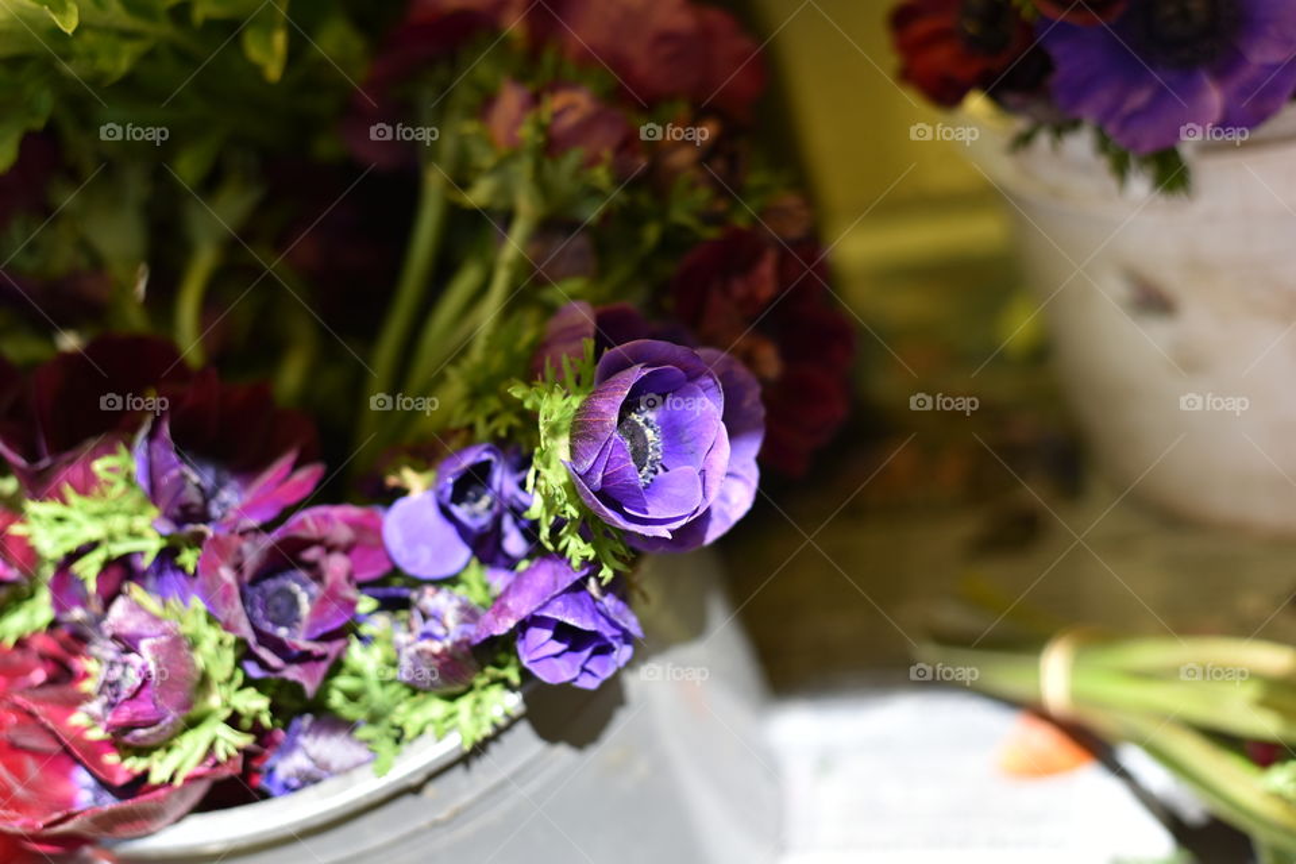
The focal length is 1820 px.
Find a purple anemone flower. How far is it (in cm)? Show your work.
Location: (667, 444)
Edge pixels: (662, 550), (672, 344)
Apparent size = sqrt((672 - 662)^2 + (550 - 344)^2) = 206 px
Real size: about 5.1 cm
Distance = focal length * real size / apparent size = 1820 * 5.1 / 206 = 45.1 cm
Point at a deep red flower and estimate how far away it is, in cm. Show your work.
Location: (774, 332)
Edge pixels: (728, 232), (825, 443)
Apparent size = sqrt((825 - 728)^2 + (443 - 232)^2) = 232 px
Real size: about 7.1 cm
Distance = focal length * real size / apparent size = 1820 * 7.1 / 232 = 55.7 cm
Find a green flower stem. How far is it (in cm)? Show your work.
Location: (195, 300)
Edge pixels: (189, 362), (204, 243)
Apparent size = sqrt((204 - 189)^2 + (362 - 243)^2) = 120 px
Real size: about 4.0 cm
Distance = focal length * real size / apparent size = 1820 * 4.0 / 120 = 60.7 cm
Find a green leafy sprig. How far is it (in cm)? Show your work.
Location: (555, 477)
Edge pixels: (550, 369), (582, 566)
Apparent size = sqrt((582 - 550)^2 + (566 - 369)^2) = 200 px
Real size: about 5.1 cm
Distance = focal length * real size / apparent size = 1820 * 5.1 / 200 = 46.4 cm
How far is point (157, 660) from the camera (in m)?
0.480
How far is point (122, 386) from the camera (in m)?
0.538
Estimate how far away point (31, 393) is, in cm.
52.9
